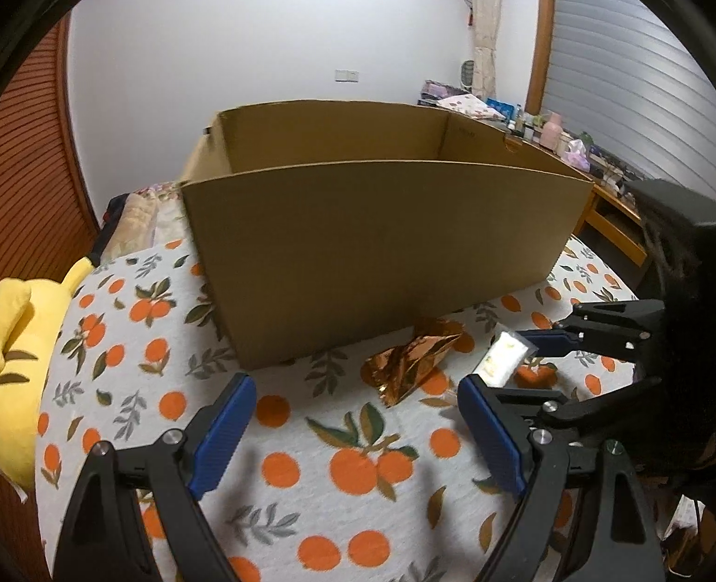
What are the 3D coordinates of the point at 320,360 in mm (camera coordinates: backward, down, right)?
(-177, 44, -24)

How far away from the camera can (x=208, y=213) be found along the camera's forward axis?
0.295ft

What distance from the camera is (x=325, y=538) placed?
0.10 metres

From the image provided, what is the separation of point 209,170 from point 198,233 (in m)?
0.07

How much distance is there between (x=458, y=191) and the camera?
4.99 inches

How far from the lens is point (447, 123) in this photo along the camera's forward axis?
33.6cm

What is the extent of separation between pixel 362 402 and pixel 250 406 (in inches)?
2.88

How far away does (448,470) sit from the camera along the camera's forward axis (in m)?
0.13

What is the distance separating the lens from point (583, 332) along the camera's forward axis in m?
0.14

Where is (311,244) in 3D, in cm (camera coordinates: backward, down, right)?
(-11.9, -1.9, -2.0)

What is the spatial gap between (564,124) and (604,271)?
5.577 ft

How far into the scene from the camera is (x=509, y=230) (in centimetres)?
16.8

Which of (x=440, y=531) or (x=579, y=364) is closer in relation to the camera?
(x=440, y=531)

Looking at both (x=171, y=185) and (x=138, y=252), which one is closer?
(x=138, y=252)

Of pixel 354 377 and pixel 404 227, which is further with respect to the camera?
pixel 354 377

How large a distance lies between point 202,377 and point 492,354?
0.18 m

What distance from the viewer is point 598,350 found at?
0.13 metres

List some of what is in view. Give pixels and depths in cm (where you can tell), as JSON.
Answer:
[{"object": "pale curtain", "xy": [482, 46]}, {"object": "white wall", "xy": [221, 69]}, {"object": "yellow plush toy", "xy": [12, 353]}, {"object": "wooden desk", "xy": [611, 217]}, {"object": "small pale switch plate", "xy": [346, 75], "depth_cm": 157.4}]
